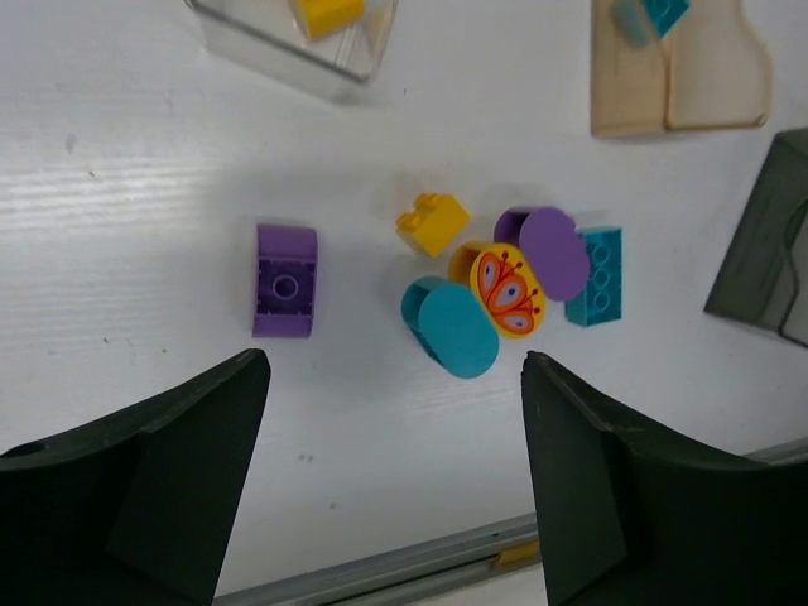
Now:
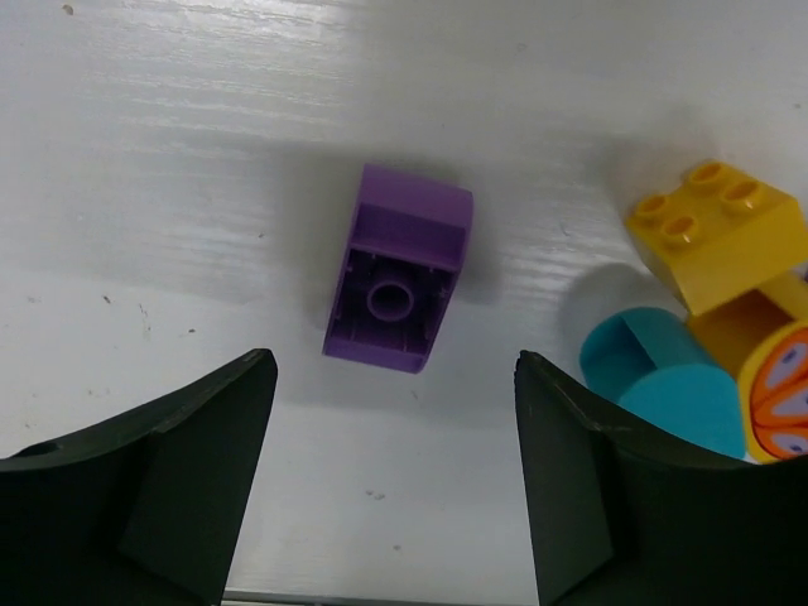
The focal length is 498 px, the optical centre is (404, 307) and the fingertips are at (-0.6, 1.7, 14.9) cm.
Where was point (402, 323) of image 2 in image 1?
[294, 300]
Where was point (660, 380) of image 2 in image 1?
[432, 298]
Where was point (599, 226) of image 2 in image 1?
[385, 237]
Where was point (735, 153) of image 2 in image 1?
[431, 188]
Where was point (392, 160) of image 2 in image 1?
[270, 221]
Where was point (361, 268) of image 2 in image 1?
[266, 271]
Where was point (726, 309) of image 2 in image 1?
[455, 258]
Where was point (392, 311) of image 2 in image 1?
[287, 293]
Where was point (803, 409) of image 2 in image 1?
[510, 299]
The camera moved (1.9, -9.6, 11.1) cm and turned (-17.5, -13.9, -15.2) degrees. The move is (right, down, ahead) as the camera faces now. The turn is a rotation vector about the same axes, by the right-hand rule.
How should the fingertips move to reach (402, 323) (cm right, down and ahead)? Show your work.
Match in image 1: (294, 300)
Lens distortion: small
With the camera's turn undone = (294, 300) rotated by (17.5, 13.9, 15.2) degrees = (440, 131)
Parallax in y = 131 - 323 = -192 px
Pixels from centre = 131 - 307 = -176 px
Depth = (focal length * move down - pixels from centre * move ahead) / parallax = (498 * (-9.6) - (-176) * 11.1) / (-192) = (-4780.8 - (-1953.6)) / (-192) = -2827.2 / (-192) = 14.7 cm
Right of the camera = (x - centre x) * depth / focal length = (402 - 404) * 14.7 / 498 = -0.1 cm
Down from the camera = (y - centre y) * depth / focal length = (323 - 307) * 14.7 / 498 = 0.5 cm
From the fingertips = (right, down, depth) - fingertips = (-0.1, 0.5, 14.7) - (-0.6, 1.7, 14.9) = (0.5, -1.2, -0.2) cm
Between the fingers? maybe
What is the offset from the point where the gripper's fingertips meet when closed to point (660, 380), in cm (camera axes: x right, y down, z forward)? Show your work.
Match in image 1: (432, 298)
Lens distortion: small
With the camera's turn undone = (432, 298) rotated by (17.5, 13.9, 15.2) degrees = (585, 163)
Parallax in y = 163 - 380 = -217 px
Pixels from centre = 163 - 307 = -144 px
Depth = (focal length * move down - pixels from centre * move ahead) / parallax = (498 * (-9.6) - (-144) * 11.1) / (-217) = (-4780.8 - (-1598.4)) / (-217) = -3182.4 / (-217) = 14.7 cm
Right of the camera: about 7.7 cm
Down from the camera: about 2.2 cm
From the fingertips = (right, down, depth) - fingertips = (7.7, 2.2, 14.7) - (-0.6, 1.7, 14.9) = (8.3, 0.5, -0.2) cm
Between the fingers? no
